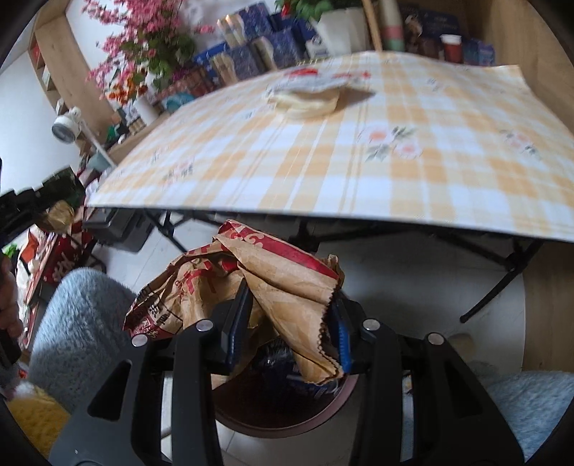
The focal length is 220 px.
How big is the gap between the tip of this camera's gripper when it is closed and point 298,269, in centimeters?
3.3

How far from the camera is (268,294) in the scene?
0.10 metres

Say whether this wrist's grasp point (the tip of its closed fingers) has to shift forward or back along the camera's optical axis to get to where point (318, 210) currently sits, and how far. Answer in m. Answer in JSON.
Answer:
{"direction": "forward", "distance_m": 0.032}

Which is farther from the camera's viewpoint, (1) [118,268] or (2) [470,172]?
(1) [118,268]

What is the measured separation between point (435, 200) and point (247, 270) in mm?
136

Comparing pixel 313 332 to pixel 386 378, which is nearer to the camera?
pixel 386 378

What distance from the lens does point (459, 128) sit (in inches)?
6.75

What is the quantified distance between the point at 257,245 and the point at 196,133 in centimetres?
36.0

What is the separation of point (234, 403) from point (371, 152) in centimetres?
39.0

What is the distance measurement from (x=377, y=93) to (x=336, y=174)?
0.21 m

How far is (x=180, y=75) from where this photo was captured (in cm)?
87.1

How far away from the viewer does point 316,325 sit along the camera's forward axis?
85 millimetres

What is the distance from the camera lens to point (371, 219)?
143mm

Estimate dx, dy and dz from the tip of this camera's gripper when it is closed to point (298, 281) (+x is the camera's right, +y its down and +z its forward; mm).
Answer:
(4, -13, -30)

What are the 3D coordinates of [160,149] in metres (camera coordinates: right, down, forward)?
(-0.289, -0.183, 0.418)

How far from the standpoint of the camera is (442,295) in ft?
1.63

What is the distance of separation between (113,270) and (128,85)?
3.789 feet

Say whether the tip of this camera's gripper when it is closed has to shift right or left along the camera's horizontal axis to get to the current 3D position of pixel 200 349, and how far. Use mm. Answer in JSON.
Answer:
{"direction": "left", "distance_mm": 30}

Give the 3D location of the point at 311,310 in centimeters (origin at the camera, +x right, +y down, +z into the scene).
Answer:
(1.0, 3.4, 8.9)

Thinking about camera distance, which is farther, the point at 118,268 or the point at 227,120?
the point at 118,268

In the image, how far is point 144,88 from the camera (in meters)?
0.91

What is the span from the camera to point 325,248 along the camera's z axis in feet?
2.36

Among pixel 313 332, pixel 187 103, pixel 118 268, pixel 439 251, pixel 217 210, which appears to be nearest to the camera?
pixel 313 332

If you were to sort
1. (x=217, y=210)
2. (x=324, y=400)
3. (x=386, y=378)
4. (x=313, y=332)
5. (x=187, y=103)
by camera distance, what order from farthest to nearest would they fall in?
1. (x=187, y=103)
2. (x=324, y=400)
3. (x=217, y=210)
4. (x=313, y=332)
5. (x=386, y=378)

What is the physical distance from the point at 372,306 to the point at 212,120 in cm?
61.2

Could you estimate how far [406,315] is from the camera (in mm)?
509

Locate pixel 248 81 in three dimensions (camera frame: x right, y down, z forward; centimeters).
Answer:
(-12.5, -47.1, 57.8)
